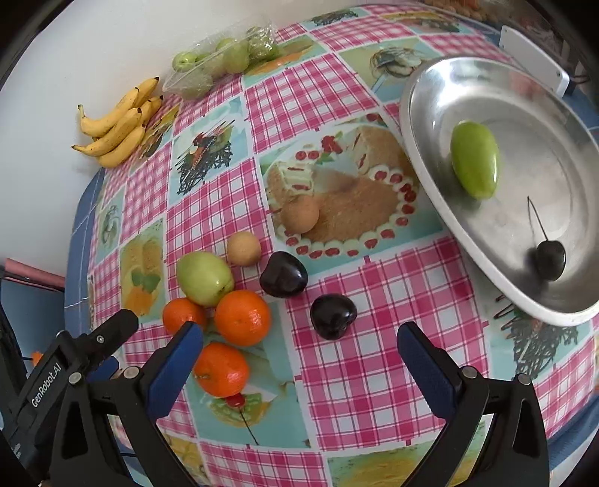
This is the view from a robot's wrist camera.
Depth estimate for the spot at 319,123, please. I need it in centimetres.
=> 17.7 centimetres
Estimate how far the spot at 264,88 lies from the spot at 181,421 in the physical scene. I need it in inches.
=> 15.0 inches
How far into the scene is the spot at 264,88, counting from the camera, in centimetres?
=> 21.7 centimetres
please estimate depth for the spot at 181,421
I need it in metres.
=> 0.166 metres
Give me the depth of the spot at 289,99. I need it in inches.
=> 7.8 inches
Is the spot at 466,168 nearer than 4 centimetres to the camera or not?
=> nope
